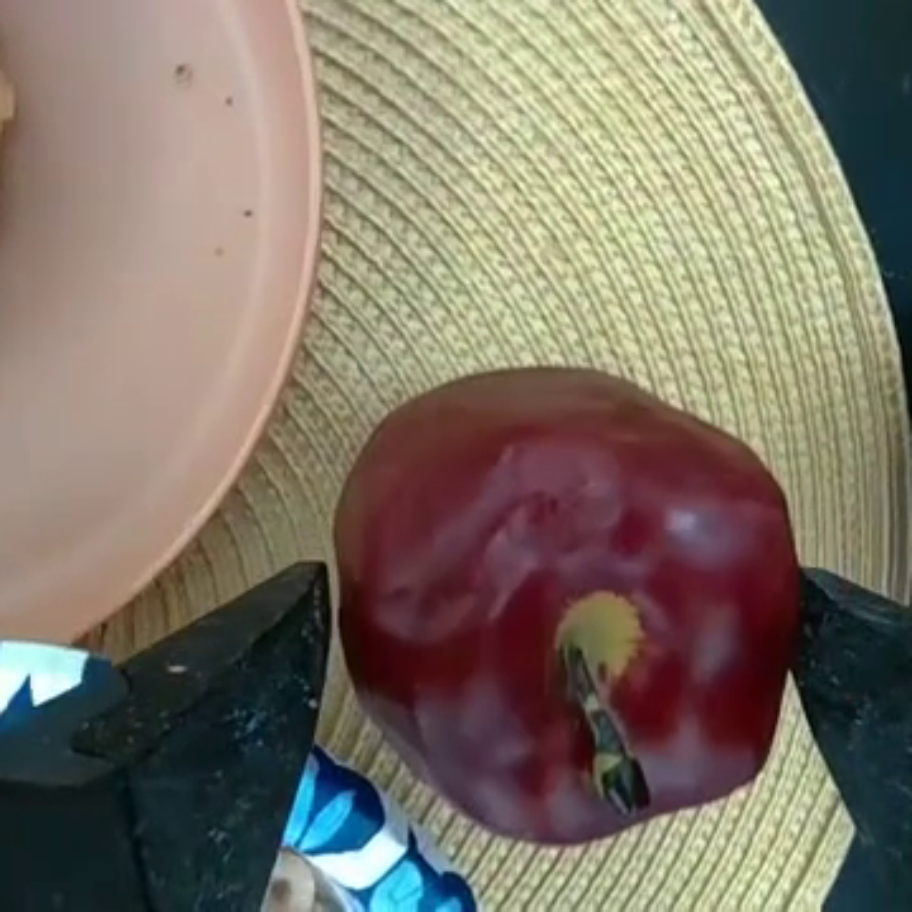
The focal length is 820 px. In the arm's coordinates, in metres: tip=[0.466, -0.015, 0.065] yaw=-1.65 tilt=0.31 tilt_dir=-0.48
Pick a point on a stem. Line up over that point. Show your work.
Stem: pixel (616, 771)
Where the gripper would land: (569, 597)
Gap right in the image ≈ 0.000 m
Gap up in the image ≈ -0.013 m
Image right, in the arm's axes = (cos(yaw), sin(yaw)) = (cos(-1.65), sin(-1.65)) = (-0.079, -0.997)
Image up, in the arm's axes = (-sin(yaw), cos(yaw)) = (0.997, -0.079)
Move = gap right · image right + gap up · image up = 0.000 · (-0.079, -0.997) + (-0.013) · (0.997, -0.079) = (-0.013, 0.001) m
New position = tip + move = (0.466, -0.015) + (-0.013, 0.001) = (0.453, -0.014) m
Distance to move = √((-0.013)² + 0.001²) = 0.013 m
Lined up before the move (within 0.02 m)? 0.013 < 0.02, so yes
